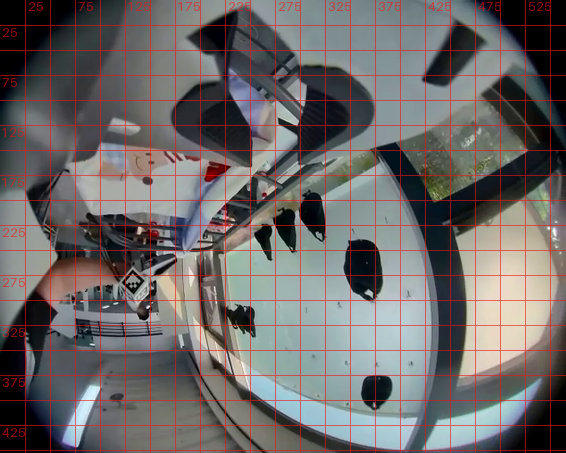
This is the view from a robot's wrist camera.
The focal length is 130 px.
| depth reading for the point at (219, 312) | 49.6 inches |
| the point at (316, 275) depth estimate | 25.9 inches |
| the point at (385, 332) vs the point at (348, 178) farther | the point at (348, 178) |
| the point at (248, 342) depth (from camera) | 39.7 inches |
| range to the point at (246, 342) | 40.9 inches |
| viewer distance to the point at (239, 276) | 47.5 inches |
